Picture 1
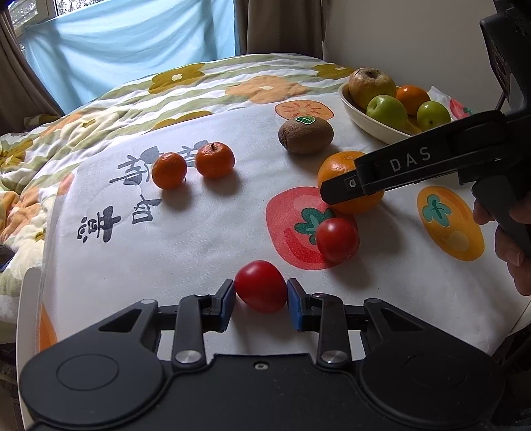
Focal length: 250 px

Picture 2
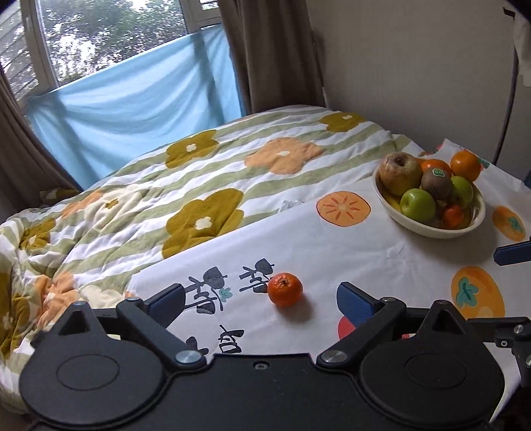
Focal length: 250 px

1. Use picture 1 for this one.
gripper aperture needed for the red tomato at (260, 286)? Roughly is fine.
Close to 3 cm.
